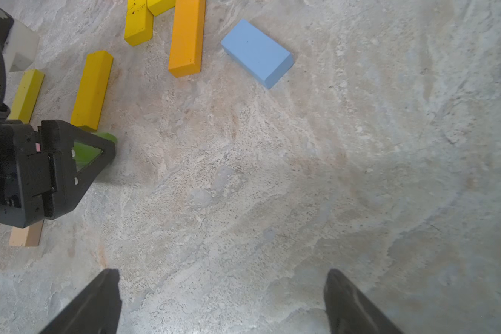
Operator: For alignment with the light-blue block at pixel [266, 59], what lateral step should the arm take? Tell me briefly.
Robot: Maybe 0.036 m to the right.
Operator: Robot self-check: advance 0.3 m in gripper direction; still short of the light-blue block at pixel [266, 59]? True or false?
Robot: False
